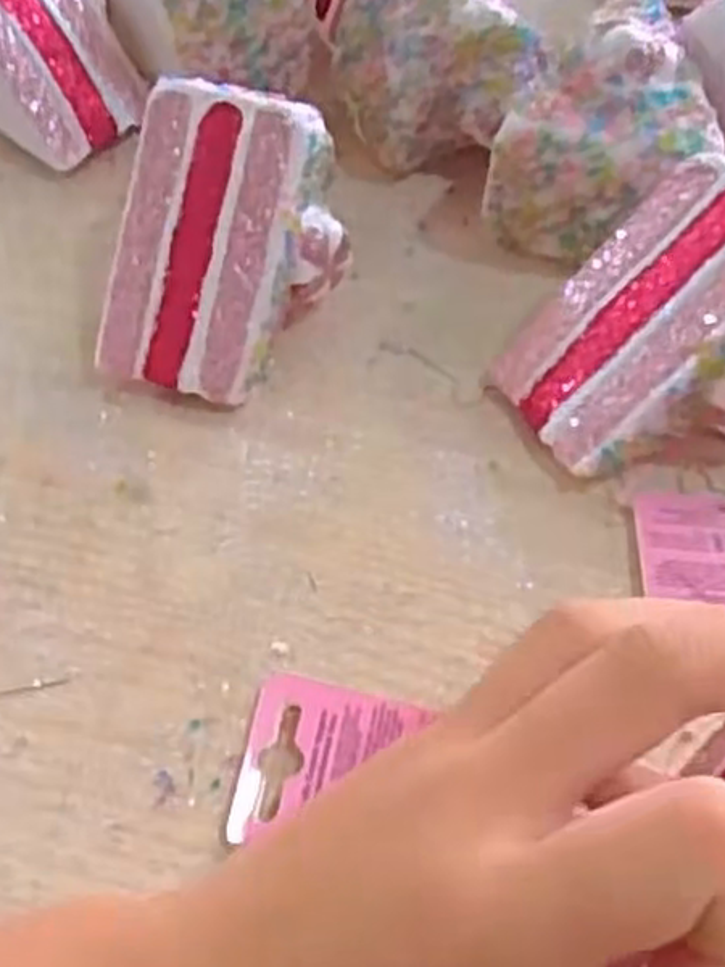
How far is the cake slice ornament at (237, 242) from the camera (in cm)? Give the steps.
Edge pixels: (272, 94), (206, 401)
Physical size ~ 9.3 cm
Apparent size = sqrt((272 - 206)**2 + (401 - 94)**2) = 314 px
Focal length ~ 1100 px
Depth = focal length * physical size / apparent size = 1100 * 9.3 / 314 = 32.6 cm
